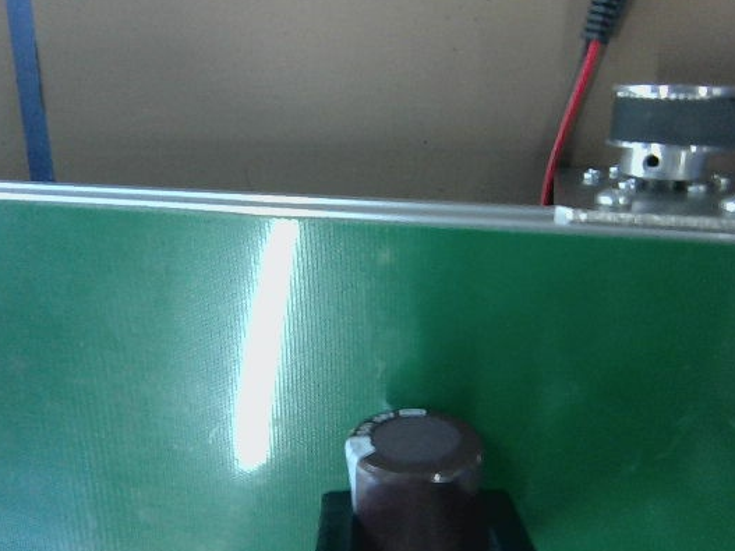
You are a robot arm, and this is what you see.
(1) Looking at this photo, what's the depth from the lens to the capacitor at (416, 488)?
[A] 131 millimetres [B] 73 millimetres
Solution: [A] 131 millimetres
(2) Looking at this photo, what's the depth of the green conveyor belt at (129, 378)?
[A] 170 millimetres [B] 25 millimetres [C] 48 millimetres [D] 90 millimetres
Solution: [A] 170 millimetres
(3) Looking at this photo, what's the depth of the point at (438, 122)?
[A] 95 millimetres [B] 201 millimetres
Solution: [B] 201 millimetres
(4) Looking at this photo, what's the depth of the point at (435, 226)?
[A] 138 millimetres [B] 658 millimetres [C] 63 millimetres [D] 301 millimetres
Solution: [A] 138 millimetres
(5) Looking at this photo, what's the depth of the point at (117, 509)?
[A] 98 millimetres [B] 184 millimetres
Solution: [B] 184 millimetres
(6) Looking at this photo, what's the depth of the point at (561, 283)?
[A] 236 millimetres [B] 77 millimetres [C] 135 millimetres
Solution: [C] 135 millimetres
